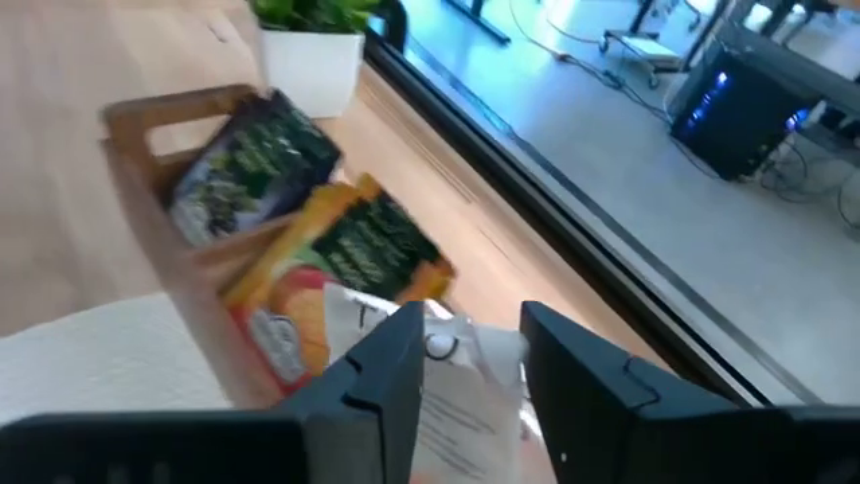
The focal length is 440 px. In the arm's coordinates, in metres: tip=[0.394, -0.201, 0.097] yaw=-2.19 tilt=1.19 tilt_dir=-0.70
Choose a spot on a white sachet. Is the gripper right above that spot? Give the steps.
White sachet: at (462, 390)
Spot straight below the gripper: (411, 473)
Gap right in the picture ≈ -0.004 m
Gap up in the picture ≈ -0.018 m (as if seen from straight overhead; perspective puts the point's pixel above the landing spot)
Picture right, in the arm's axes = (cos(yaw), sin(yaw)) = (cos(-2.19), sin(-2.19)) = (-0.580, -0.814)
Picture up, in the arm's axes = (-sin(yaw), cos(yaw)) = (0.814, -0.580)
Move = gap right * picture right + gap up * picture up = -0.004 * (-0.580, -0.814) + (-0.018) * (0.814, -0.580) = (-0.012, 0.014) m
New position = tip + move = (0.394, -0.201) + (-0.012, 0.014) = (0.382, -0.187) m
Distance to move = sqrt((-0.012)^2 + 0.014^2) = 0.018 m
Lined up (within 0.02 m)? 0.018 < 0.02, so yes
